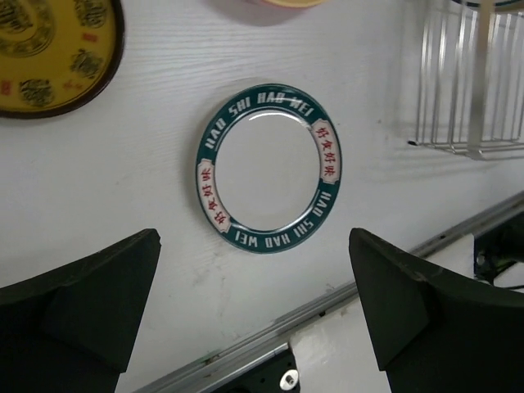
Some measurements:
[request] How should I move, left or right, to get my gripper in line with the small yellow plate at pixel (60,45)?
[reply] Left.
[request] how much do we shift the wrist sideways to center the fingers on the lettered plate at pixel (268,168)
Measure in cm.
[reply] 1.1 centimetres to the right.
